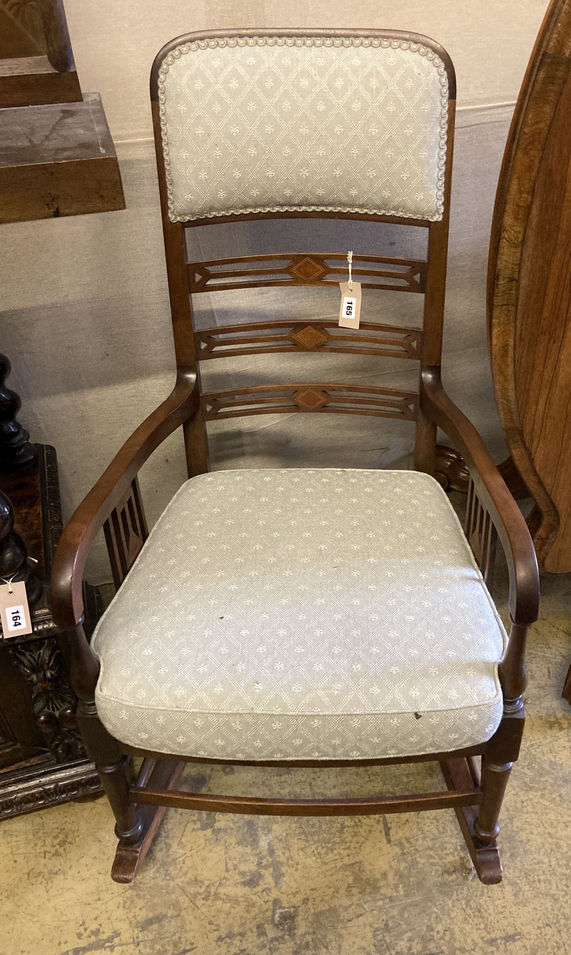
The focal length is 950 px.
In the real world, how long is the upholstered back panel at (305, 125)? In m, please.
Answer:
0.40
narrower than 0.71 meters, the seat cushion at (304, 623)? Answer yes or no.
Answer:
yes
